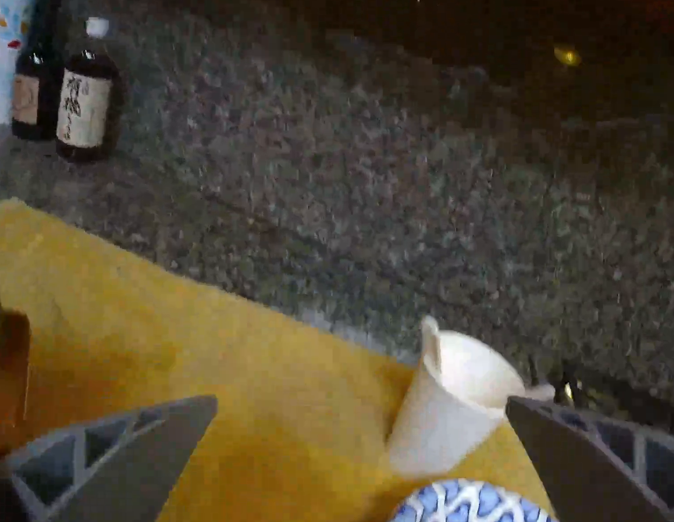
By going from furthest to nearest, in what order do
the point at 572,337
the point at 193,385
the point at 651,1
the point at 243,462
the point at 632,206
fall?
the point at 572,337
the point at 632,206
the point at 651,1
the point at 193,385
the point at 243,462

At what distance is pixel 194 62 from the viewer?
2.019 ft

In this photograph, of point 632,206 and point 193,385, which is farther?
point 632,206

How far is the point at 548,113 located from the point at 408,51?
19.9cm

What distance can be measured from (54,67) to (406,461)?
706 mm

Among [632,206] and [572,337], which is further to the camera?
[572,337]

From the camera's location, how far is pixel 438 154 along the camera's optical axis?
23.21 inches

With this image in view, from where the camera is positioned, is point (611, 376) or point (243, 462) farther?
point (611, 376)

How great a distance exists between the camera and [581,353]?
649mm

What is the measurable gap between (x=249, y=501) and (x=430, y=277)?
0.45 meters

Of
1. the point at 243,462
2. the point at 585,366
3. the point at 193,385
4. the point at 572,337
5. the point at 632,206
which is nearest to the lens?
the point at 243,462

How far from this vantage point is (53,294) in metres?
0.38

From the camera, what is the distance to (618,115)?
517 mm

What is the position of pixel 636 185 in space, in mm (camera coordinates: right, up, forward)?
(406, 106, 542)

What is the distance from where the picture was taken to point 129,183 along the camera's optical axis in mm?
636

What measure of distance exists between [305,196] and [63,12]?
19.03 inches

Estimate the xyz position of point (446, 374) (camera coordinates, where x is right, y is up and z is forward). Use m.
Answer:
(0.094, -0.097, 0.361)

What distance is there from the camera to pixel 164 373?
0.35m

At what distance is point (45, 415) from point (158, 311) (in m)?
0.15

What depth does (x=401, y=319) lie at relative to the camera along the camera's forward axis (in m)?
0.58

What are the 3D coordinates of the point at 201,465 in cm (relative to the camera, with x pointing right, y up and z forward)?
(-9.5, -14.2, 29.1)

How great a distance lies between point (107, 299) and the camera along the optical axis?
39.9 centimetres

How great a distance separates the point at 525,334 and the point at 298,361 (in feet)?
1.35
